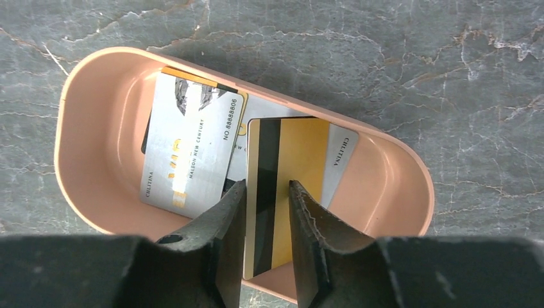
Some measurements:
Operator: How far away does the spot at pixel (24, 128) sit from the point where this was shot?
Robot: 19.1cm
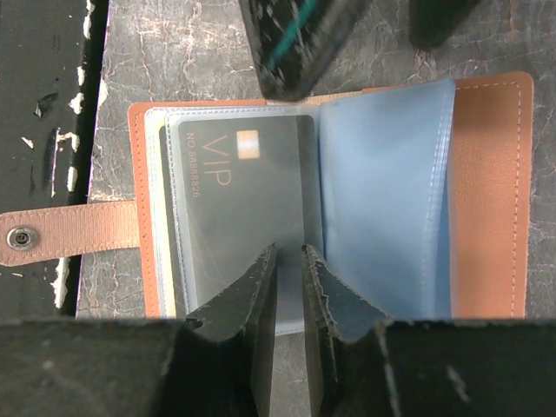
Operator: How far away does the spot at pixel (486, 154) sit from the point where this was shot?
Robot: 12.3cm
